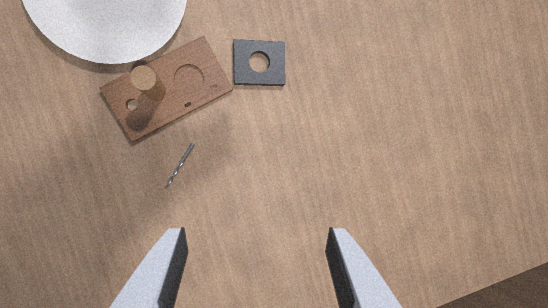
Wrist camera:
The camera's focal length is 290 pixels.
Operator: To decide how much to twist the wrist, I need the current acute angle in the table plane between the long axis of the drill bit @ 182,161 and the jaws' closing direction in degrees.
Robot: 58°.
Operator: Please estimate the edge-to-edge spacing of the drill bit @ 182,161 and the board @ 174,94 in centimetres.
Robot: 3.6 centimetres.
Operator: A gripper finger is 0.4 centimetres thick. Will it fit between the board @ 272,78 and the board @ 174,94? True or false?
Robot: True.
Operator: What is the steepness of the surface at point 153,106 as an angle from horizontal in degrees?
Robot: 1°.
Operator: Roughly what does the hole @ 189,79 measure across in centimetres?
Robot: 3.8 centimetres.
